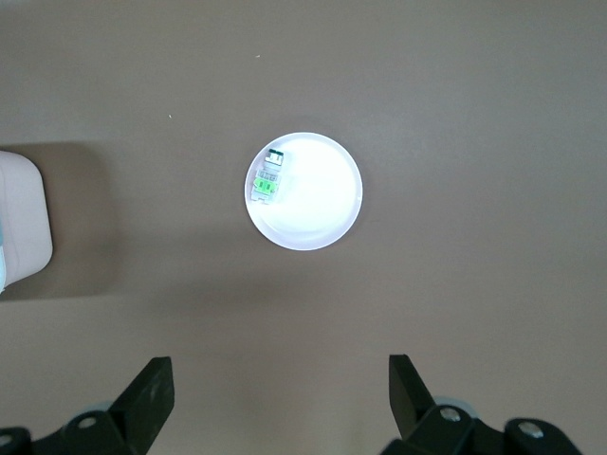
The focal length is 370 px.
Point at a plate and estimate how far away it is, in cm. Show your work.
Pixel: (313, 209)
Opposite edges: (303, 132), (303, 249)
Size in the image = 249 - 132 = 117 px
True size: about 18.5 cm
Distance from the camera = focal length * true size / size in the image = 370 * 18.5 / 117 = 58.5 cm
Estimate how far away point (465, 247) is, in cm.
59.7
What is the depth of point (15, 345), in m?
0.64
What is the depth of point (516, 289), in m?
0.60
